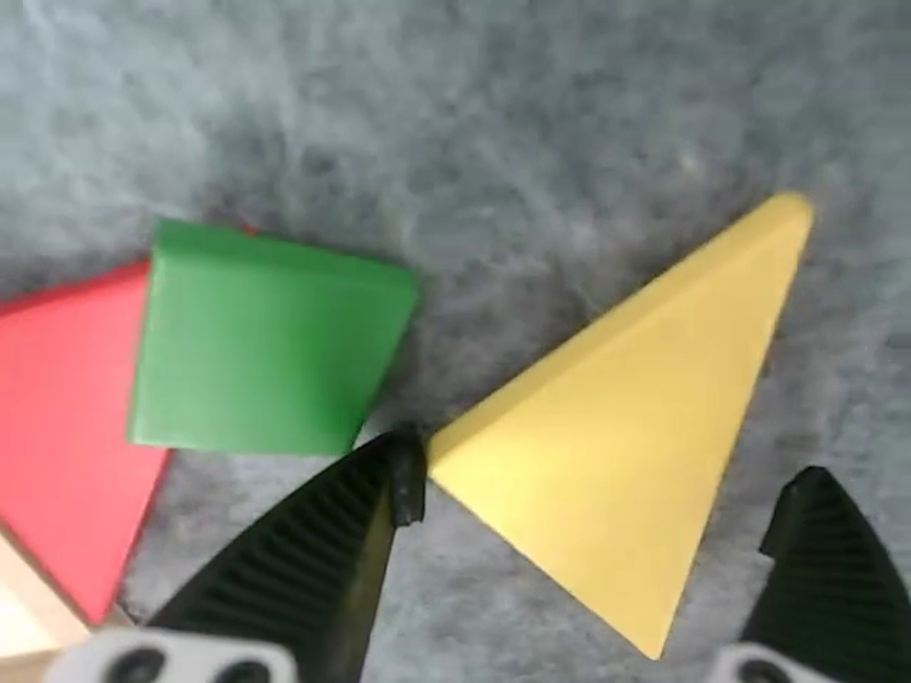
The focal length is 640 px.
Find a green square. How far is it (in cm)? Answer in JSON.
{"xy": [271, 337], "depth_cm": 9.4}
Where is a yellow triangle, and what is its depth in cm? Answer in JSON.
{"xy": [592, 461], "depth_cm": 10.6}
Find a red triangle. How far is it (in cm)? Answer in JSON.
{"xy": [77, 487], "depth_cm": 11.9}
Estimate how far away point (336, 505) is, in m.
0.098
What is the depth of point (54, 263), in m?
0.105
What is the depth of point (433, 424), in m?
0.118
